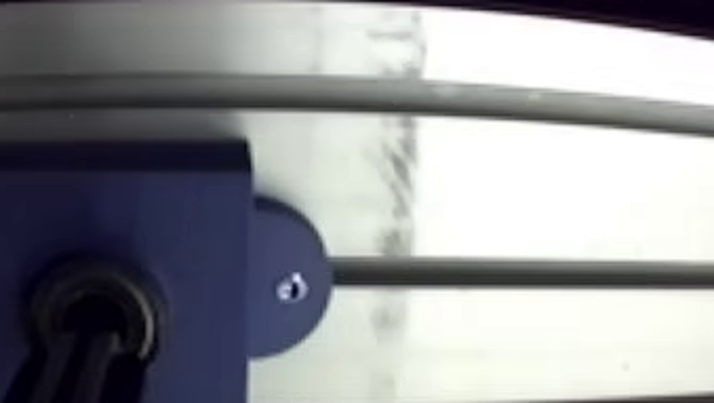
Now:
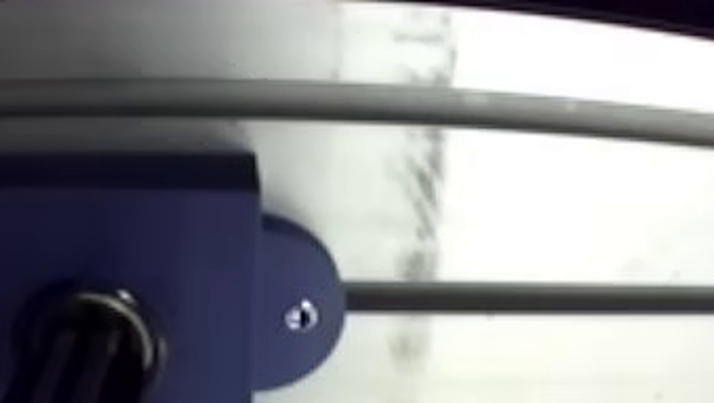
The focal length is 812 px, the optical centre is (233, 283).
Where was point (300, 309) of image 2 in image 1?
[290, 281]
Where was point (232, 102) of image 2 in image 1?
[225, 94]
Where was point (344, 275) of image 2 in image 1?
[330, 251]
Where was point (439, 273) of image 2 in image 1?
[414, 249]
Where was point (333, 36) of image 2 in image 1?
[314, 35]
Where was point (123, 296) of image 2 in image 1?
[127, 272]
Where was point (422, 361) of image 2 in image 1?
[401, 333]
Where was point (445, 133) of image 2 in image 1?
[417, 121]
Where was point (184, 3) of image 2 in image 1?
[180, 6]
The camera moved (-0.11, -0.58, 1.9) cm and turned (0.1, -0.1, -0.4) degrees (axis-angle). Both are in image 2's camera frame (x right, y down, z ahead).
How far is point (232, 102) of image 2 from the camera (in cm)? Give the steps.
Same point in image 1: (225, 94)
Lens distortion: small
Corrected for the turn = (225, 94) rotated by (-0.1, 0.1, 0.4) degrees = (228, 95)
Shift in y = 95 - 102 = -7 px, too small to triangulate
Depth by eye ≈ 18.4 cm
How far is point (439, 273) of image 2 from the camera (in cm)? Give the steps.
Same point in image 1: (414, 249)
Lens distortion: small
Corrected for the turn = (414, 249) rotated by (-0.1, 0.1, 0.4) degrees = (416, 252)
Shift in x = 416 - 439 = -23 px
Pixels from centre = 416 - 233 = 183 px
Depth = (focal length · move right - pixels from centre · move ahead) / shift = (812 · (-0.11) - 183 · 1.9) / (-23) = (-89.32 - 347.7) / (-23) = -437.02 / (-23) = 19.0 cm
